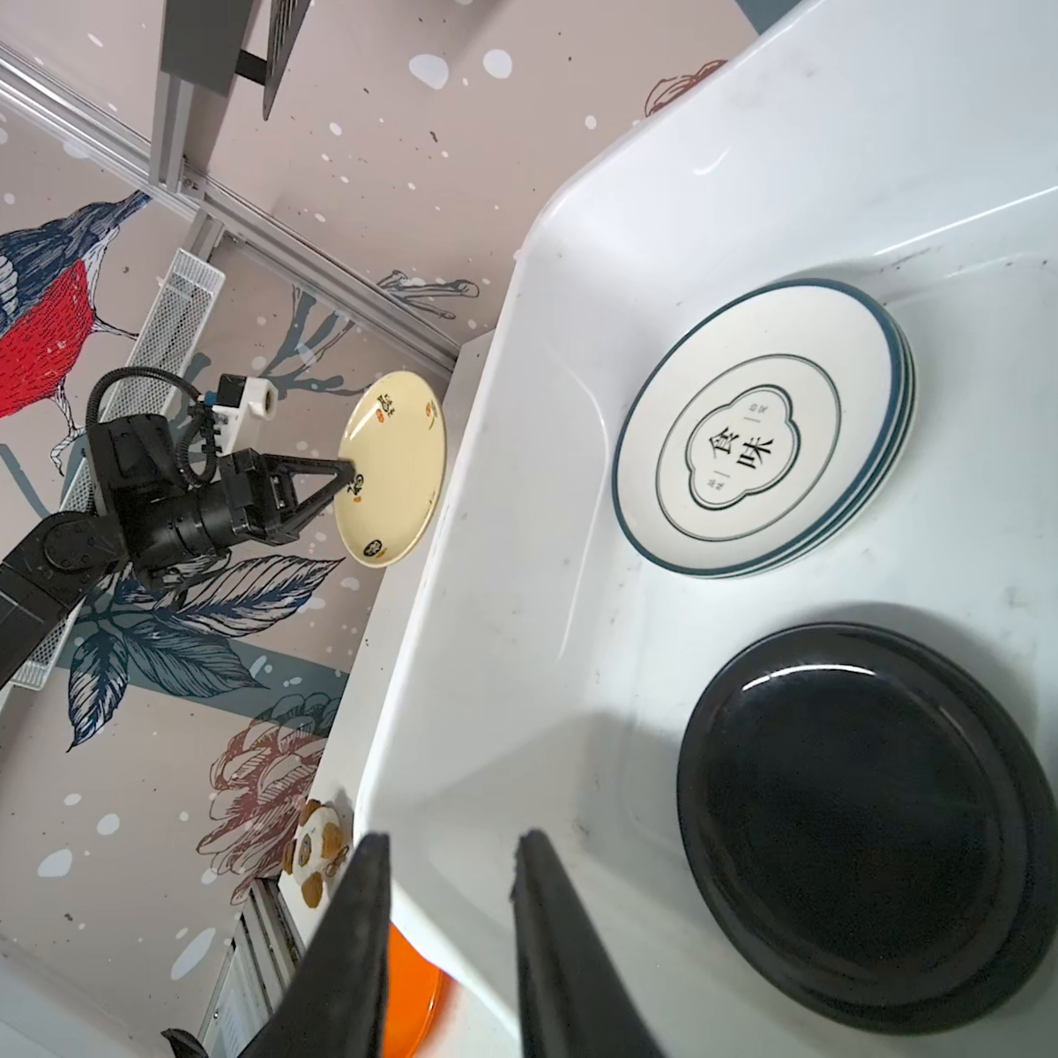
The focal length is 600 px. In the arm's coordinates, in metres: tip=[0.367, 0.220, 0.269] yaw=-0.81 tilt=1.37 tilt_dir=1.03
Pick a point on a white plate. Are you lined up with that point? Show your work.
White plate: pixel (768, 416)
Spot straight below the gripper: (1008, 992)
Gap right in the picture ≈ 0.025 m, ignoring height (the point only appears left of the landing spot because of the viewpoint)
Gap up in the picture ≈ 0.257 m
Picture right, in the arm's axes = (cos(yaw), sin(yaw)) = (cos(-0.81), sin(-0.81)) = (0.689, -0.724)
Picture up, in the arm's axes = (-sin(yaw), cos(yaw)) = (0.724, 0.689)
Move = gap right × picture right + gap up × picture up = 0.025 × (0.689, -0.724) + 0.257 × (0.724, 0.689) = (0.203, 0.159) m
Target = tip + move = (0.367, 0.220) + (0.203, 0.159) = (0.570, 0.379) m
Length of the move = √(0.203² + 0.159²) = 0.258 m
Lined up (within 0.02 m)? 0.258 ≥ 0.02, so no
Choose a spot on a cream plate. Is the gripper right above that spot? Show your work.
Cream plate: pixel (392, 435)
Spot straight below the gripper: (1008, 992)
Gap right in the picture ≈ -0.200 m
Gap up in the picture ≈ 0.373 m
Picture right, in the arm's axes = (cos(yaw), sin(yaw)) = (cos(-0.81), sin(-0.81)) = (0.689, -0.724)
Picture up, in the arm's axes = (-sin(yaw), cos(yaw)) = (0.724, 0.689)
Move = gap right × picture right + gap up × picture up = -0.200 × (0.689, -0.724) + 0.373 × (0.724, 0.689) = (0.132, 0.402) m
Target = tip + move = (0.367, 0.220) + (0.132, 0.402) = (0.499, 0.622) m
Length of the move = √(0.132² + 0.402²) = 0.423 m
Lined up (within 0.02 m)? 0.423 ≥ 0.02, so no
